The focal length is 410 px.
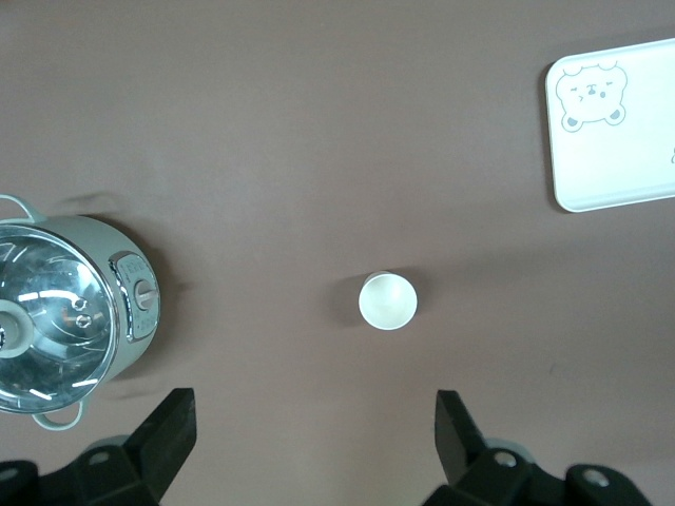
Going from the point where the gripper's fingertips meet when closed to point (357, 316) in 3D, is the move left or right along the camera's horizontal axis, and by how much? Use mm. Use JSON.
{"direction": "right", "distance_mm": 35}

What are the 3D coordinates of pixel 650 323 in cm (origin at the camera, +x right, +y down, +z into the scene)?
(48.8, 10.3, 63.8)

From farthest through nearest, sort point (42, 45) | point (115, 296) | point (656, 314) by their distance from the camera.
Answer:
point (656, 314) > point (42, 45) > point (115, 296)

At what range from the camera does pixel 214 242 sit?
62.2 cm

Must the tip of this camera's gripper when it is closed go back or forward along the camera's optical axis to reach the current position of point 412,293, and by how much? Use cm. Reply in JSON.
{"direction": "forward", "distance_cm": 37.7}

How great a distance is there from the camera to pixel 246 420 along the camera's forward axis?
663 mm

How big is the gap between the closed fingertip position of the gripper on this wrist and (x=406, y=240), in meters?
0.478

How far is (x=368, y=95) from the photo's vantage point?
591 millimetres

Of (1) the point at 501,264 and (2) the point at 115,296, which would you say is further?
(1) the point at 501,264

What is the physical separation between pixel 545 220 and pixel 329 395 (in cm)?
43.2

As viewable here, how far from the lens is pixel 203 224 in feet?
2.025

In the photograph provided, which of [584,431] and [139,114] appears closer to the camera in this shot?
[139,114]

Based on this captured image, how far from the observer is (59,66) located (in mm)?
585

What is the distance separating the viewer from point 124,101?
592 millimetres

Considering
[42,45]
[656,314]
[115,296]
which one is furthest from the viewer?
[656,314]

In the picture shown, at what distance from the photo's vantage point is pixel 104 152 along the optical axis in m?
0.602

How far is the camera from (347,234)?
0.619 m

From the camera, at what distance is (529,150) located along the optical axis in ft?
1.973

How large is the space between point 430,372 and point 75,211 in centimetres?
60.3

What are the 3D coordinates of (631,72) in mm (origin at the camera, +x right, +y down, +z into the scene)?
(418, -267, 584)

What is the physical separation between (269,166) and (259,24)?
19.8 cm

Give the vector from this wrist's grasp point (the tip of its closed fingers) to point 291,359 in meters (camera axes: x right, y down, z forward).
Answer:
(-0.068, 0.100, 0.484)

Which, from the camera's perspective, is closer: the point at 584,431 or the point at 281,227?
the point at 281,227

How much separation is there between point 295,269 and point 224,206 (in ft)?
0.471

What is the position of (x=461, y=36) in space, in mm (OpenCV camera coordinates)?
(172, -316, 580)

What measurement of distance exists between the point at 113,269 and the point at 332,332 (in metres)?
0.320

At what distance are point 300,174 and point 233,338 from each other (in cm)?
27.6
